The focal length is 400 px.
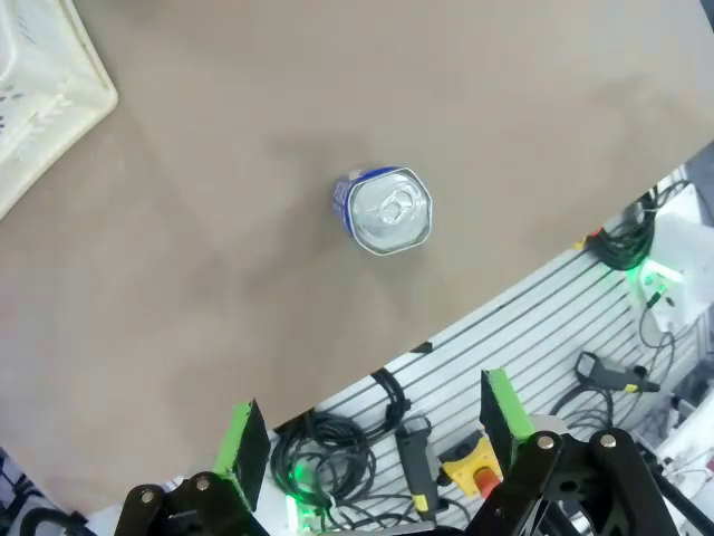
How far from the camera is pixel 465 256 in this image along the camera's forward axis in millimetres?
405

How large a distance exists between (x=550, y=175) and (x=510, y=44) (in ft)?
0.51

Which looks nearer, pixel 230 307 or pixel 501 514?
pixel 501 514

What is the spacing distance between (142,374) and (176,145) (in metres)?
0.21

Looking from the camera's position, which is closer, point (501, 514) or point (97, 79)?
point (501, 514)

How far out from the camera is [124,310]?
12.98 inches

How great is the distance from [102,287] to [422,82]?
359 mm

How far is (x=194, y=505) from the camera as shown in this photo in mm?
89

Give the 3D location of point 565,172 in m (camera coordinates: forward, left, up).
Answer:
(0.419, -0.251, 0.122)

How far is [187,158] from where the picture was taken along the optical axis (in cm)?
32.2

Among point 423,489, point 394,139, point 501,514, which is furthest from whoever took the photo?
point 423,489

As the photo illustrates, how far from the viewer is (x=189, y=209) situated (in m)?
0.33

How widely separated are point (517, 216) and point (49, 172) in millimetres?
473

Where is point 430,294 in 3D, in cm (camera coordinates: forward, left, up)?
(40.3, -8.0, -1.8)

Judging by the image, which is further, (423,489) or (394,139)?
(423,489)

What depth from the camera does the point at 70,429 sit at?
1.084 ft

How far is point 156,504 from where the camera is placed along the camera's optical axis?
0.09 m

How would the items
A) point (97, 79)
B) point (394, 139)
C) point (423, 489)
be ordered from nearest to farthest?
point (97, 79), point (394, 139), point (423, 489)

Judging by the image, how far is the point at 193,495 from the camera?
0.302 ft

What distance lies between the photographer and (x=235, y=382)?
36.9cm

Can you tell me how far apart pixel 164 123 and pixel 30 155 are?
0.429ft

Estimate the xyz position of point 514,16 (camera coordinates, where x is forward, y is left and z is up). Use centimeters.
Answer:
(36.6, -18.5, 29.5)

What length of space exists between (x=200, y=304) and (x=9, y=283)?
20.3 cm
